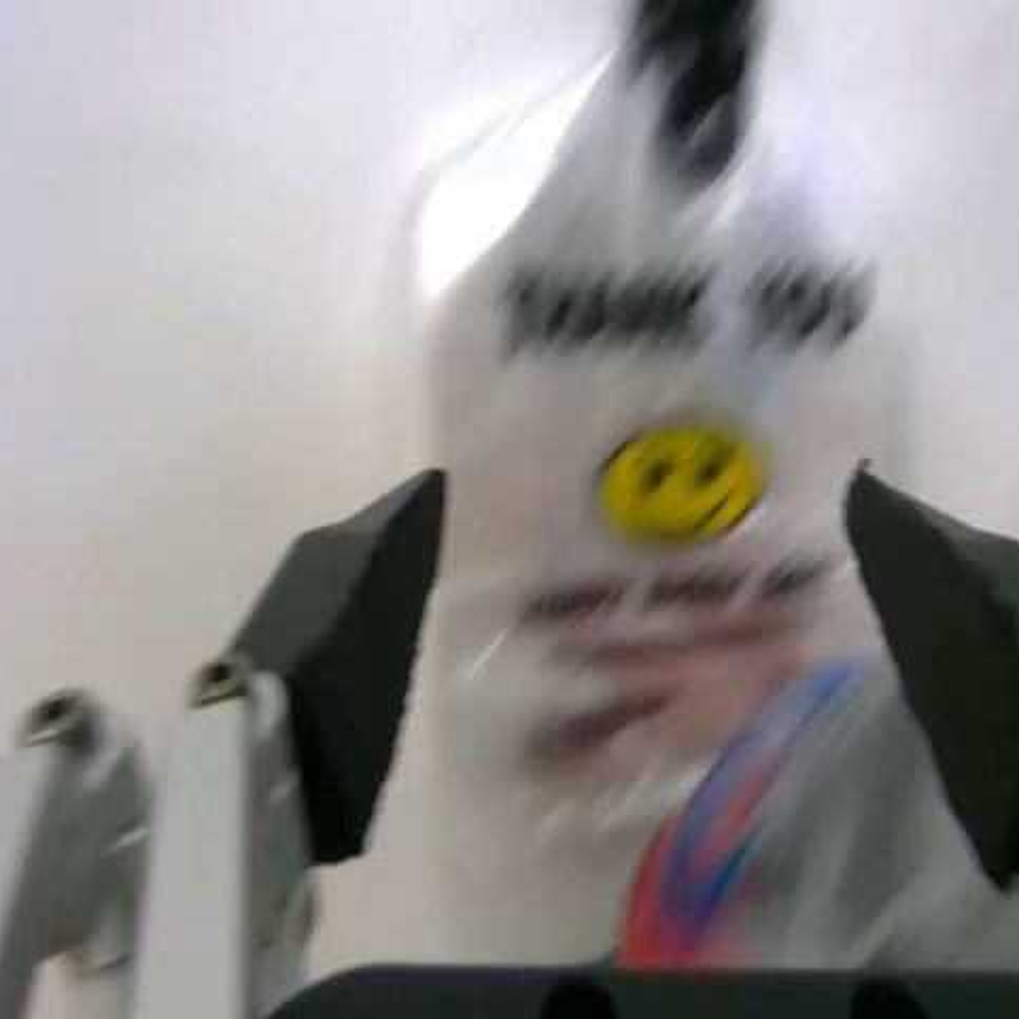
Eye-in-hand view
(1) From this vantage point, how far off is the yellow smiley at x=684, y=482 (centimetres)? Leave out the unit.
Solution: 44.9
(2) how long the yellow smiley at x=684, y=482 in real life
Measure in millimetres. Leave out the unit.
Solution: 112
